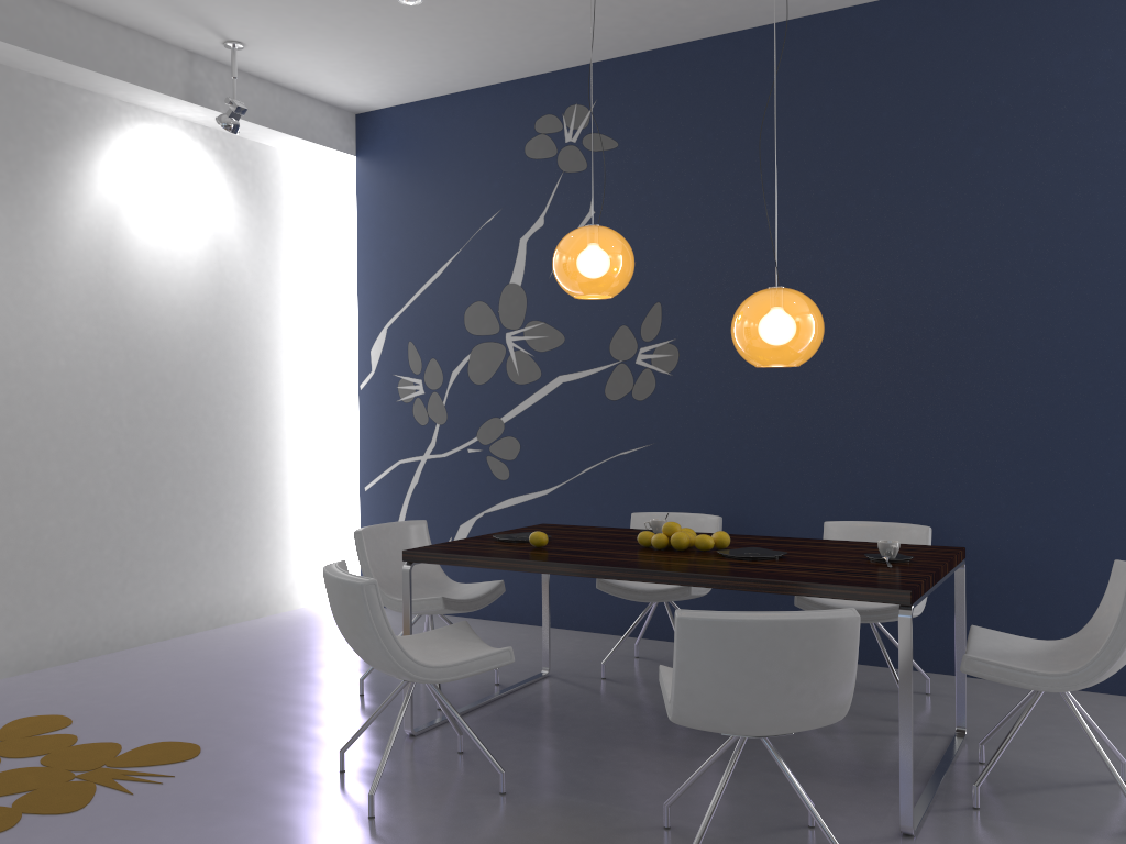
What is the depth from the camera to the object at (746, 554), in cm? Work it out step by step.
Edges: (715, 552), (786, 552)
True span parallel to the image plane ≈ 27.6 cm
Span in the image = 786 - 715 = 71 px
Focal length ≈ 980 px
Depth = focal length * true span / span in the image = 980 * 27.6 / 71 = 381.0 cm
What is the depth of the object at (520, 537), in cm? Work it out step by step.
Edges: (494, 538), (548, 538)
True span parallel to the image plane ≈ 24.8 cm
Span in the image = 548 - 494 = 54 px
Depth = focal length * true span / span in the image = 980 * 24.8 / 54 = 450.1 cm
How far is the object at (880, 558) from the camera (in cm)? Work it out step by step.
Edges: (867, 558), (913, 558)
True span parallel to the image plane ≈ 17.4 cm
Span in the image = 913 - 867 = 46 px
Depth = focal length * true span / span in the image = 980 * 17.4 / 46 = 370.7 cm
